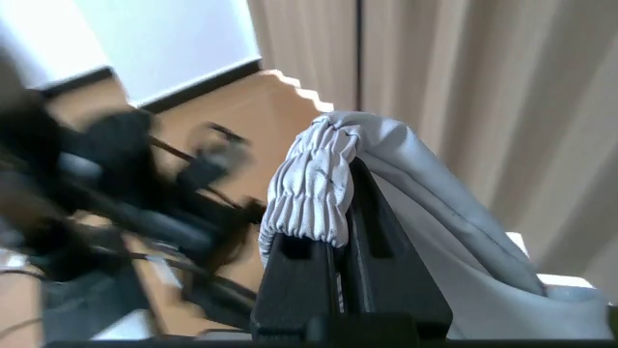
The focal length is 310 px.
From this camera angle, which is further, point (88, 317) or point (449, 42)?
point (449, 42)

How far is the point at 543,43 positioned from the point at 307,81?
96.1cm

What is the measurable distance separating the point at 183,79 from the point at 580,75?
192.6 centimetres

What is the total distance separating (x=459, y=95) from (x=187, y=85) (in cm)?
165.3

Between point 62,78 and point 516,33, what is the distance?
2.895 metres

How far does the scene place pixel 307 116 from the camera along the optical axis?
1.508 metres

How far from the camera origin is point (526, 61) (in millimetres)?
657

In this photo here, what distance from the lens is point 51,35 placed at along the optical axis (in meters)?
2.175

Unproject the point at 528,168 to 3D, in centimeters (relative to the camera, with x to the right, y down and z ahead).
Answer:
(53.7, -1.2, 76.1)

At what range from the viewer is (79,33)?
7.347 ft

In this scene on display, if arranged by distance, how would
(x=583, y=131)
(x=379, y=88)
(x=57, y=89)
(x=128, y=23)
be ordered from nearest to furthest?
(x=583, y=131), (x=379, y=88), (x=128, y=23), (x=57, y=89)

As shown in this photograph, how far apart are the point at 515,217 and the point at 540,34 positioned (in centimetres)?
49.7

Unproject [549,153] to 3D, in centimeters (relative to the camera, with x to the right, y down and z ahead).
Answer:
(53.6, -4.5, 69.2)

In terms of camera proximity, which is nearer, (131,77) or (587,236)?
(587,236)

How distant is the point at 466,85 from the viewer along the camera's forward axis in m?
0.786

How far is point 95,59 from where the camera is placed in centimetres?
237.3

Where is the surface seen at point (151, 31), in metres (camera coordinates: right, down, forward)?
(-0.868, -0.785, 1.720)

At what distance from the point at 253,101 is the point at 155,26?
2.265ft

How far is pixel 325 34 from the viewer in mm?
1124

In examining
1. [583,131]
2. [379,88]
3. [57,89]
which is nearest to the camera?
[583,131]

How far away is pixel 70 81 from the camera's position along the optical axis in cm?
237.6

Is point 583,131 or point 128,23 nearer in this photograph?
point 583,131

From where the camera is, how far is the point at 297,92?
5.148ft
